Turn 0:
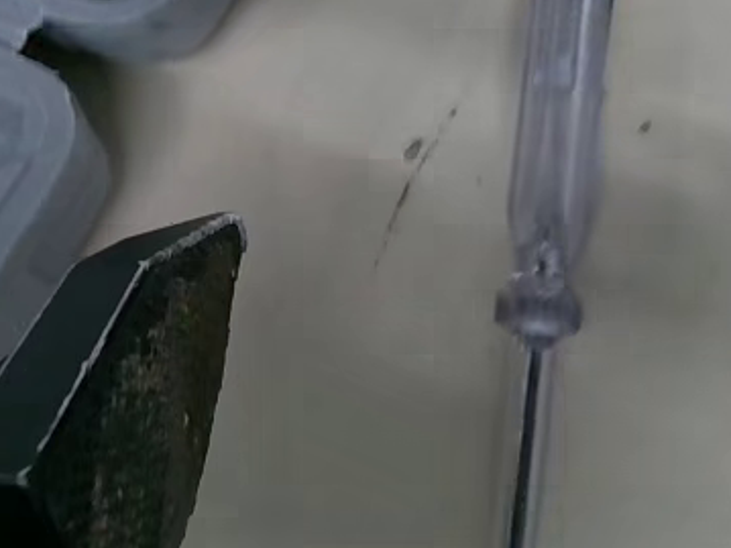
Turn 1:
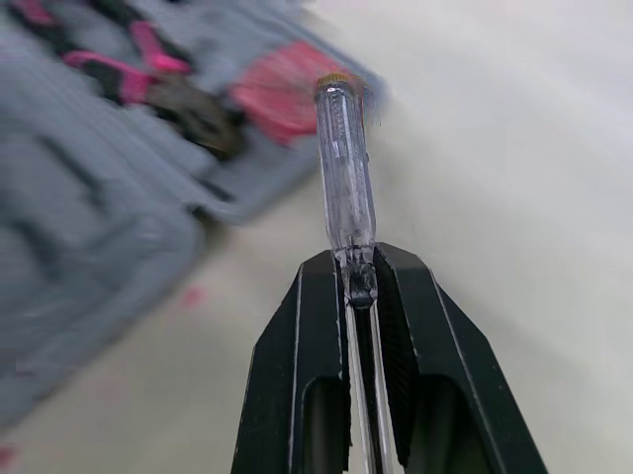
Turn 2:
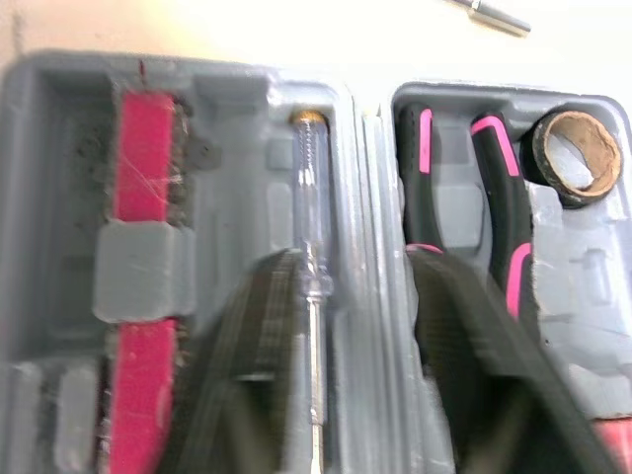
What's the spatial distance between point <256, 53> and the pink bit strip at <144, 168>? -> Around 2.6 inches, point to point.
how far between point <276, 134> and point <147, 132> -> Close to 1.7 inches.
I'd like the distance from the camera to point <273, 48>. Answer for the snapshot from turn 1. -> 8.7 inches from the camera.
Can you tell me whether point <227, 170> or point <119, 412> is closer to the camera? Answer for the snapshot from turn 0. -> Point <119, 412> is closer to the camera.
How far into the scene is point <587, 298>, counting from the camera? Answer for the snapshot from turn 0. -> I'd say 4.8 inches.
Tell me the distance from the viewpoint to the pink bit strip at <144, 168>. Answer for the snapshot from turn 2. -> I'd say 4.9 inches.
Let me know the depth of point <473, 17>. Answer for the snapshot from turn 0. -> About 5.5 inches from the camera.
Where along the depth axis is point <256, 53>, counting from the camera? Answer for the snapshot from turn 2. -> 6.1 inches, roughly.
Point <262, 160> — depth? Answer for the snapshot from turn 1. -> Around 7.4 inches.
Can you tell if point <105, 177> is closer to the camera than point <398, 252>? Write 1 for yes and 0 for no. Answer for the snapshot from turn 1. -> 0
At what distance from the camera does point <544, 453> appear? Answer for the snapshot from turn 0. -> Maybe 4.6 inches.
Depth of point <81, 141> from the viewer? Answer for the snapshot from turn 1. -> Roughly 7.0 inches from the viewpoint.
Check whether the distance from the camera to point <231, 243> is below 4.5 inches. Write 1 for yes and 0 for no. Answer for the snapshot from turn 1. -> 0
